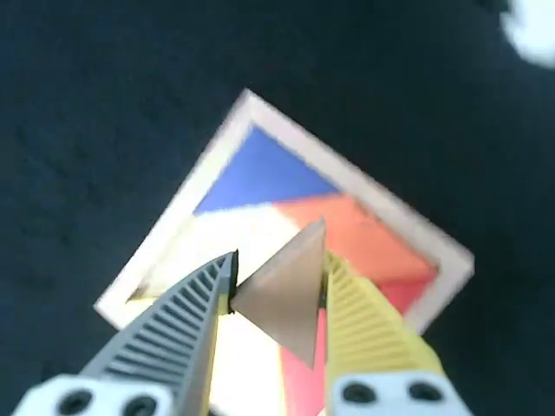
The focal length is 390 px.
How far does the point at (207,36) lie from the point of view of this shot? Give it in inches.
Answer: About 6.9 in.
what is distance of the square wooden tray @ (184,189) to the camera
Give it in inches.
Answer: About 7.0 in.
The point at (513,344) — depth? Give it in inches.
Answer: About 6.7 in.
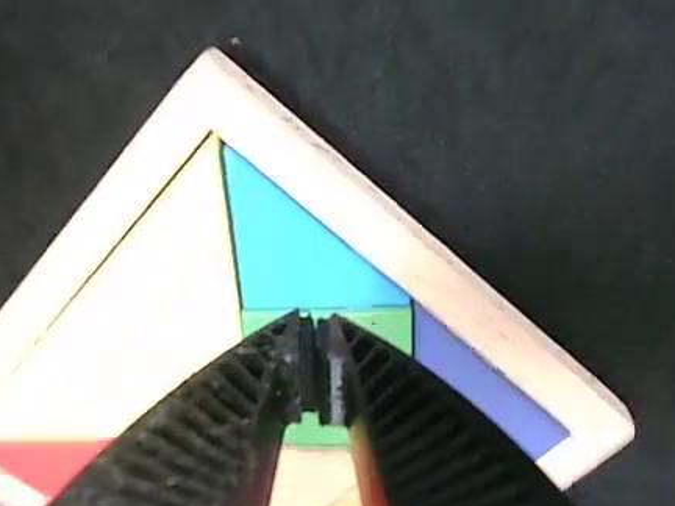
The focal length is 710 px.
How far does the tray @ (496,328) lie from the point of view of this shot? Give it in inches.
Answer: About 5.9 in.
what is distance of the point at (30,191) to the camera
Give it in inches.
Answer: About 5.8 in.
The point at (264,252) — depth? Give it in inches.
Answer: About 5.9 in.
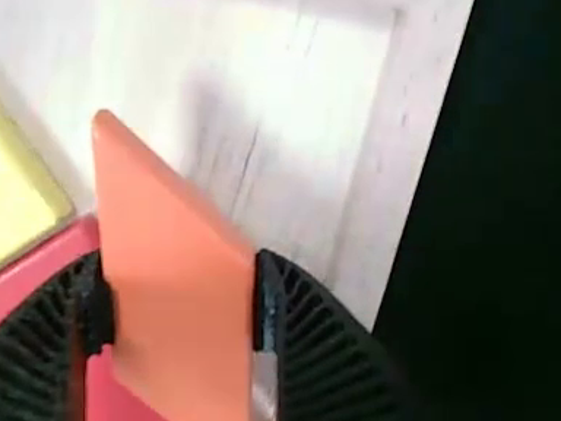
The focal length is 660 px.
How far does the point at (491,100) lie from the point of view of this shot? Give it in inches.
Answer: About 5.2 in.
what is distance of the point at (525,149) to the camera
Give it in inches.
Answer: About 5.3 in.
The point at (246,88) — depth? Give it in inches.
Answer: About 5.0 in.
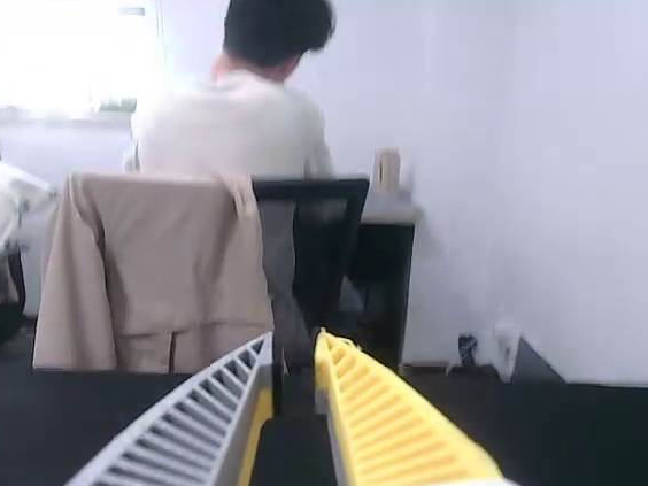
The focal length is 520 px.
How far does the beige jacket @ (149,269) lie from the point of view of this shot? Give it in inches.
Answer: About 30.4 in.
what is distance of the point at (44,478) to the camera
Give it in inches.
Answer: About 19.8 in.
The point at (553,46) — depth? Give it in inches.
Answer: About 59.2 in.
